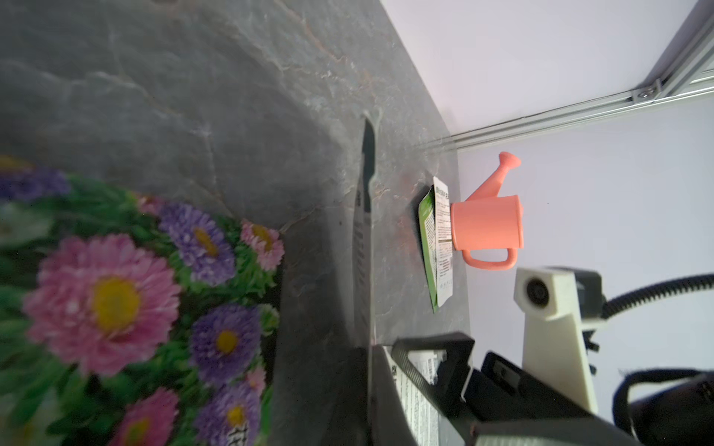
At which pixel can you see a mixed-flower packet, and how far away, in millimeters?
[116,309], 73 millimeters

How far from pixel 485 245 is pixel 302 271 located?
43.9 centimetres

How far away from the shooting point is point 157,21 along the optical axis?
0.089 metres

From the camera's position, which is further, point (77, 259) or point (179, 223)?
point (179, 223)

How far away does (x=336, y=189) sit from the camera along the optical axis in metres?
0.174

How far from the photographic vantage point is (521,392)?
6.39 inches

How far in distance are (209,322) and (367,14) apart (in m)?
0.276

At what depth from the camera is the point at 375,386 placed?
0.072 meters

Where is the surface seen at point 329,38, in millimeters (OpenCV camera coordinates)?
(-22, -125, 183)

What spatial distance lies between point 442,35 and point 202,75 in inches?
14.58

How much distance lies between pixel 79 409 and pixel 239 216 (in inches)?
2.70

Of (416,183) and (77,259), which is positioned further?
(416,183)

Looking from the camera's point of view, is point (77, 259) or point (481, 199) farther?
point (481, 199)

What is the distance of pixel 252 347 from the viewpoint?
0.359 feet

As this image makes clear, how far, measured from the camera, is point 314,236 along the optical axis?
15.1 cm

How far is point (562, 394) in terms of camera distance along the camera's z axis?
14.1 centimetres

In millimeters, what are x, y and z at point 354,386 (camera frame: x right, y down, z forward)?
(-2, 45, 73)

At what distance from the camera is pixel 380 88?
25.4cm
